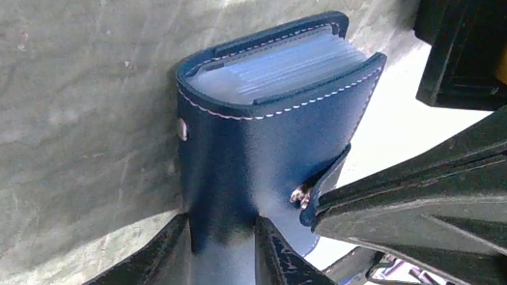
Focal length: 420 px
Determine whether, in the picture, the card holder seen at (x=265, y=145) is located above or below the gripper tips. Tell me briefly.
The card holder seen at (x=265, y=145) appears above the gripper tips in the picture.
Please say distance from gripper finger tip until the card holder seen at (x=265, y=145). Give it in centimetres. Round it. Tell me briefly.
Around 4 cm to the card holder seen at (x=265, y=145).
